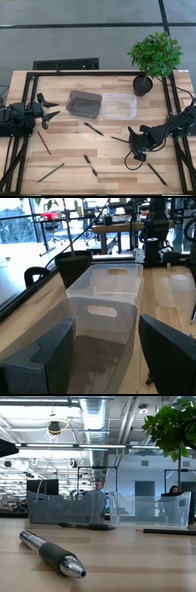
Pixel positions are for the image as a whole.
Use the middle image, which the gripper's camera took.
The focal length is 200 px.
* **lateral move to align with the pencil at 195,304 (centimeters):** right: 23.6
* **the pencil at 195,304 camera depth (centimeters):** 44.9
